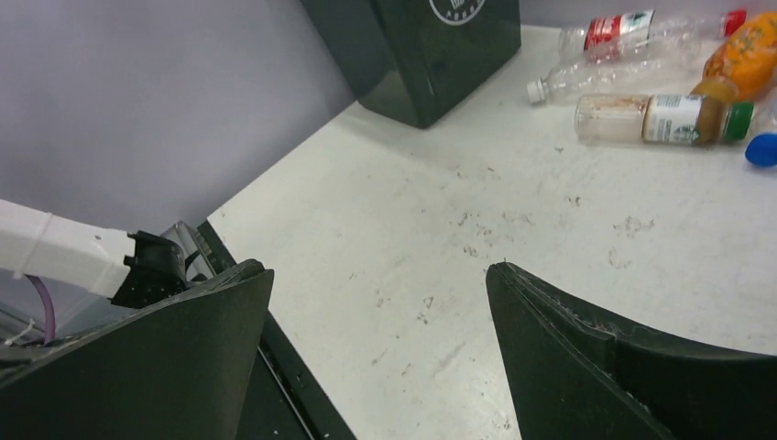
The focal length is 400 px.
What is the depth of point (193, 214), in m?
0.768
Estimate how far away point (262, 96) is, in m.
0.751
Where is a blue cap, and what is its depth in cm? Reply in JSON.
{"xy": [761, 148], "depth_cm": 38.4}
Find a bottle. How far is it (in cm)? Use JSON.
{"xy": [692, 119], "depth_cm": 42.5}
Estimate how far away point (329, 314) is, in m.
0.485
